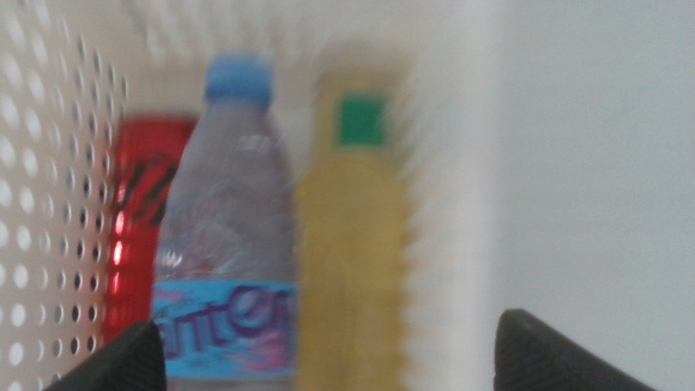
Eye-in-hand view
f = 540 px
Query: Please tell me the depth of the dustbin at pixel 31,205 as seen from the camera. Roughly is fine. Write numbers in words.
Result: twenty-two centimetres
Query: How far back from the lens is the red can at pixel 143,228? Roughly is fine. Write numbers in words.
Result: twenty-nine centimetres
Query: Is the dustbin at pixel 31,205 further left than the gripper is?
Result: yes
